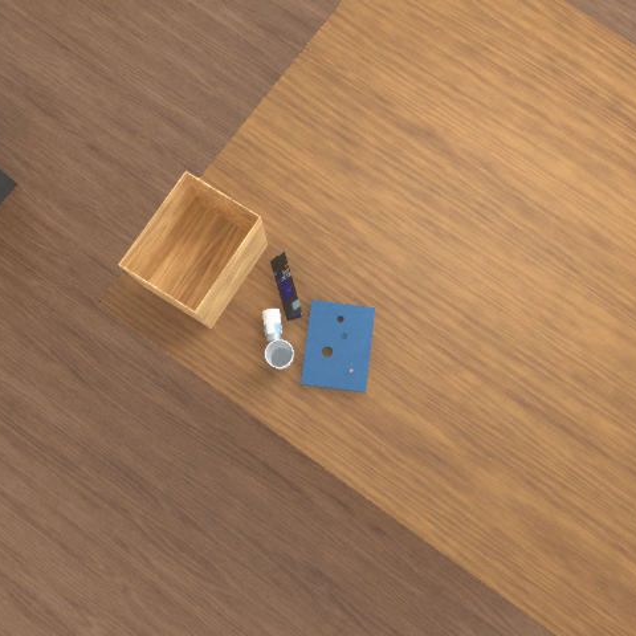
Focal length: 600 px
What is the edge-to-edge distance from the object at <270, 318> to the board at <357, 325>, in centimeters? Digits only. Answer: 4.4
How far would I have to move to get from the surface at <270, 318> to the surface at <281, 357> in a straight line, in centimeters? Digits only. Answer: 7.8
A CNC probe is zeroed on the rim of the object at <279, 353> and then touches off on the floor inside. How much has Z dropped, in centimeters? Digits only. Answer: 6.9
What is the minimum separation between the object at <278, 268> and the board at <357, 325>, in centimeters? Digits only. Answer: 1.3
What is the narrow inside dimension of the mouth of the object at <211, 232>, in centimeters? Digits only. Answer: 15.4
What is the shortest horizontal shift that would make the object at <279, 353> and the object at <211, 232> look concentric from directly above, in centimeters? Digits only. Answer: 23.9
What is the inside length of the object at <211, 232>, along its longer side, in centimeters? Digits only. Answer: 19.8
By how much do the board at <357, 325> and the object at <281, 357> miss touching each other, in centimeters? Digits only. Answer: 2.2
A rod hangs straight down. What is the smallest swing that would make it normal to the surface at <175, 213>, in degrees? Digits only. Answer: 90
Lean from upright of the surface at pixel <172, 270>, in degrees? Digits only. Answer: 90
